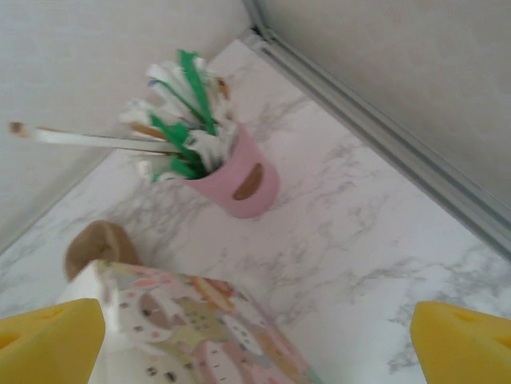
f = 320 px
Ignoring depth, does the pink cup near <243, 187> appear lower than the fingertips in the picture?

No.

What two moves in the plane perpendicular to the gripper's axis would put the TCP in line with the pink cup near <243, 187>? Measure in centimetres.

1.9 cm left / 8.9 cm down.

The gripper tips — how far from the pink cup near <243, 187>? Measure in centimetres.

About 31.7 cm.

